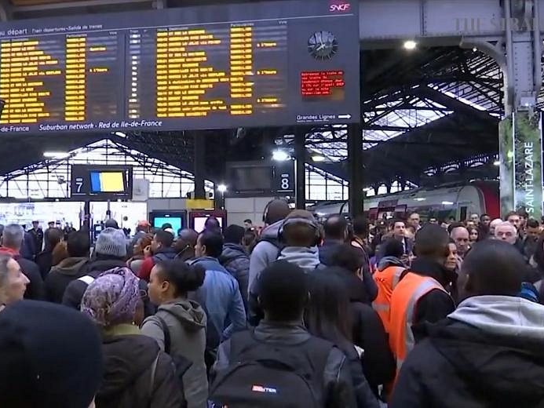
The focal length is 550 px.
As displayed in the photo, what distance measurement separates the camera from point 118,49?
770 cm

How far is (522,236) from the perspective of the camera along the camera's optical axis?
246 inches

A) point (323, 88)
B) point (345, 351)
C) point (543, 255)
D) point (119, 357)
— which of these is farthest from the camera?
point (323, 88)

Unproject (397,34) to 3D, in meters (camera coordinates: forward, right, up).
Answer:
(8.24, 1.90, 2.57)

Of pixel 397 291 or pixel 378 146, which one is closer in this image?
pixel 397 291

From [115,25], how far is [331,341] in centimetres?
678

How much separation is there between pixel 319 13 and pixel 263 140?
13387 millimetres

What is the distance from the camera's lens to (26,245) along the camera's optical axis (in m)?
6.50

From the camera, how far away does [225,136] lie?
74.9 feet

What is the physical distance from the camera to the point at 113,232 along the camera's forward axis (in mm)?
3828

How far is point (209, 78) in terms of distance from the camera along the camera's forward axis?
7446 mm

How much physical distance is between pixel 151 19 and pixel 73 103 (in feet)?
5.34

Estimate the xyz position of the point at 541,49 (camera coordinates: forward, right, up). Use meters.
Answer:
(7.76, 3.83, 2.20)

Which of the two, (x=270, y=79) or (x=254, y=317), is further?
(x=270, y=79)

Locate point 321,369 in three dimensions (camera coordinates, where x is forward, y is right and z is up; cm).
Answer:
(187, 17, -57)

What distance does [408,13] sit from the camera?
8.20 metres

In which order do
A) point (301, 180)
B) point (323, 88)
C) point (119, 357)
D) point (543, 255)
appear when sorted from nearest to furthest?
point (119, 357) → point (543, 255) → point (323, 88) → point (301, 180)

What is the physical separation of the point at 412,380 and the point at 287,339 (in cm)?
49

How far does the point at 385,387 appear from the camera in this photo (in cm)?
293

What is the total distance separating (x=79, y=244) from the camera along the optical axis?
3.89 meters

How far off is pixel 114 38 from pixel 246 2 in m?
2.14

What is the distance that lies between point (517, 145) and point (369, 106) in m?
13.5

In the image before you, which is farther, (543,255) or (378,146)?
(378,146)
